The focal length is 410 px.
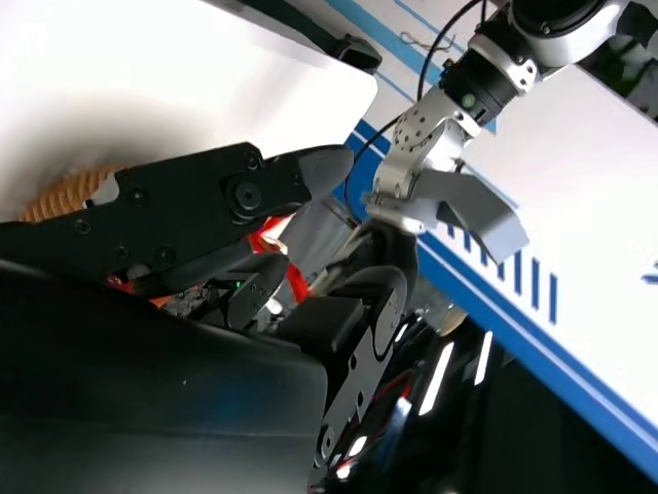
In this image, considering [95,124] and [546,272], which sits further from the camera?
[546,272]

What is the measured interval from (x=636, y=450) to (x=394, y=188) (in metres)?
1.04

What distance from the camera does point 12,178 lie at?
261mm

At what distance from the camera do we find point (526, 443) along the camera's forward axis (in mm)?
2797

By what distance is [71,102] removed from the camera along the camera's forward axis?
0.25m

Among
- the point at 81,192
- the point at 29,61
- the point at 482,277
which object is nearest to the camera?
the point at 29,61

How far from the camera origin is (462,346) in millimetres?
3772

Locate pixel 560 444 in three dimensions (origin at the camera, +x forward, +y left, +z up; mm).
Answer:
(2637, -1506, -1276)

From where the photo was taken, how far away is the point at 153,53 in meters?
0.27

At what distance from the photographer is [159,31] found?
26.3cm

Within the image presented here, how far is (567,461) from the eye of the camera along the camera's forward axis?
255.7cm

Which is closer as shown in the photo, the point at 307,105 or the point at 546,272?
the point at 307,105

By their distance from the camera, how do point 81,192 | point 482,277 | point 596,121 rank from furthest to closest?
point 482,277 → point 596,121 → point 81,192

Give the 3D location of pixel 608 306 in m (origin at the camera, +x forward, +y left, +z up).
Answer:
(0.865, -0.596, -0.121)

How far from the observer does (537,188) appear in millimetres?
867

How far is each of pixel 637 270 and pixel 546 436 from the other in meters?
2.42

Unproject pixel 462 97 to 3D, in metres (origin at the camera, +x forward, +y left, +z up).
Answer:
(0.353, -0.114, 0.133)

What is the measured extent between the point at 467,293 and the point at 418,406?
289.3 cm

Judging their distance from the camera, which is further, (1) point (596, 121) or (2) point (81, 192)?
(1) point (596, 121)

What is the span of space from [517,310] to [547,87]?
512 millimetres

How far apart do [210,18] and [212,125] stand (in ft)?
0.39

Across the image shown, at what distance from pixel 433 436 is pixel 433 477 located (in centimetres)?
31.9

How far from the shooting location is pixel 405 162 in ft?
1.19
